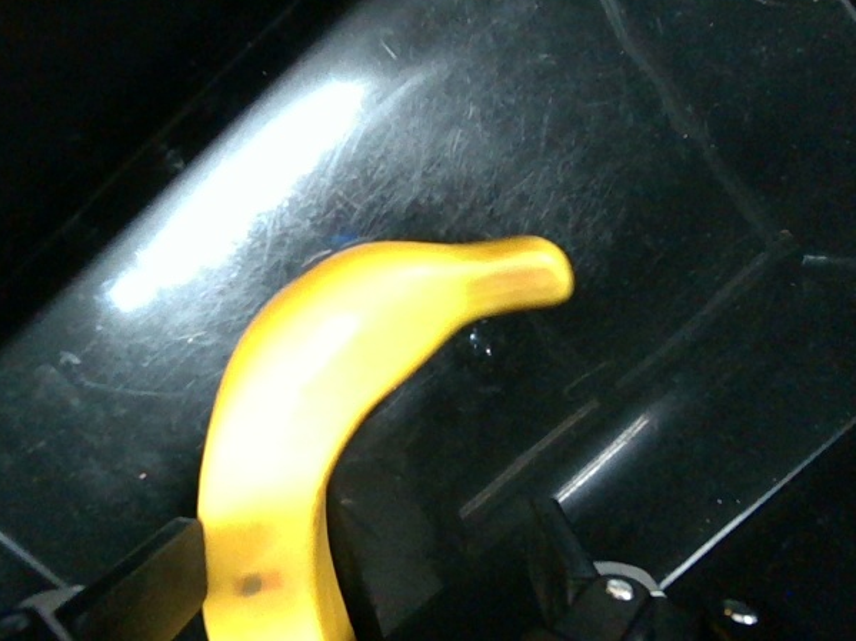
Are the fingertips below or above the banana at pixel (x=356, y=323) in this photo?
below
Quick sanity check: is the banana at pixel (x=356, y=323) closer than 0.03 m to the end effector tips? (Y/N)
N
